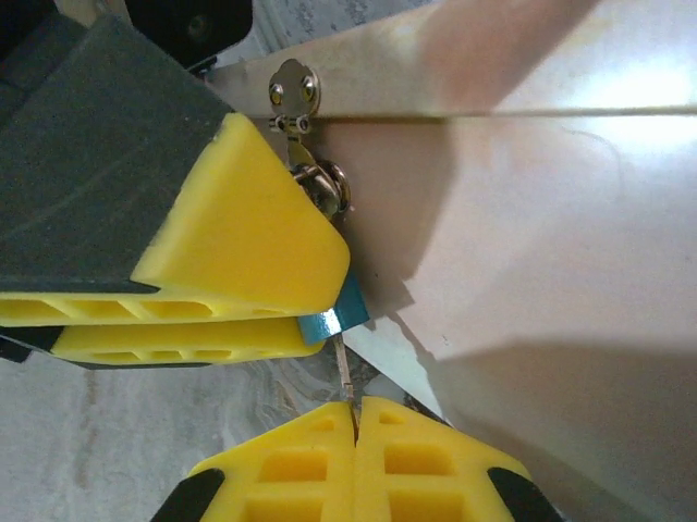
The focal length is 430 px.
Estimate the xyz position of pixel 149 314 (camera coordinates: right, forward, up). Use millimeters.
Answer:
(-34, 72, -9)

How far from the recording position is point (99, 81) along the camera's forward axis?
0.069 meters

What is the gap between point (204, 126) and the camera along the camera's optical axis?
0.071 meters

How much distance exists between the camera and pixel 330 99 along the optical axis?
0.079 m

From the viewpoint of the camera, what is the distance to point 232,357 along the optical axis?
10.8 centimetres

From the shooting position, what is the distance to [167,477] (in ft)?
0.656

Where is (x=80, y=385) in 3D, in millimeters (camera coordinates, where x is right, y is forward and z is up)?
(-173, 270, -80)

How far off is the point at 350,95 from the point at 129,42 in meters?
0.040

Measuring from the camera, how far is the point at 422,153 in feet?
0.227

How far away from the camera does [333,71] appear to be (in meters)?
0.075

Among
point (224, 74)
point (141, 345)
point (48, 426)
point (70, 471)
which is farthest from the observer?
point (48, 426)

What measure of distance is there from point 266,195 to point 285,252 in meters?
0.011

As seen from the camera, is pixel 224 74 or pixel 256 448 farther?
pixel 224 74

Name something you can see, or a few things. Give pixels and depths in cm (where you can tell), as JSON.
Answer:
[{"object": "pink box", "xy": [523, 239]}, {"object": "key", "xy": [344, 375]}, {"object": "padlock", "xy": [333, 312], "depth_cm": 9.1}]

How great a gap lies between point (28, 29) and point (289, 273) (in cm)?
6.3

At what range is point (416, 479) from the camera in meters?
0.061

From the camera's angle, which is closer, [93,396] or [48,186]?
[48,186]
